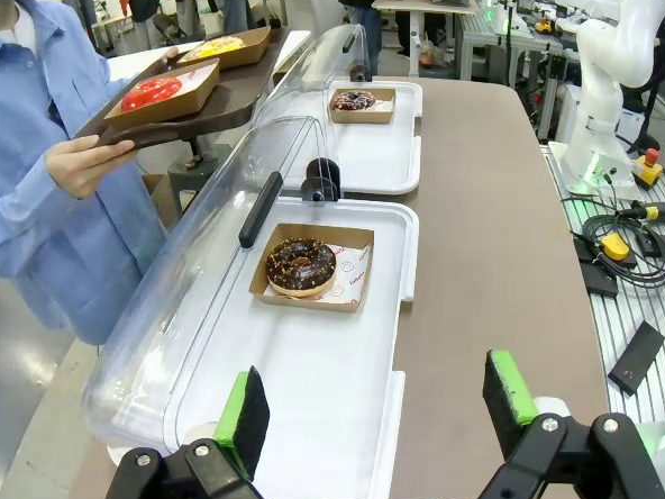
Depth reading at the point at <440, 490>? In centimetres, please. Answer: About 35.5 cm.
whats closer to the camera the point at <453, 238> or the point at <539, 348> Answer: The point at <539, 348>.
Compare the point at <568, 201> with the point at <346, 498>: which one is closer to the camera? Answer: The point at <346, 498>.
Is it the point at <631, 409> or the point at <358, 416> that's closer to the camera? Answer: The point at <358, 416>.
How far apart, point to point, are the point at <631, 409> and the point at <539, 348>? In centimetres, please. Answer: About 26.3 cm.
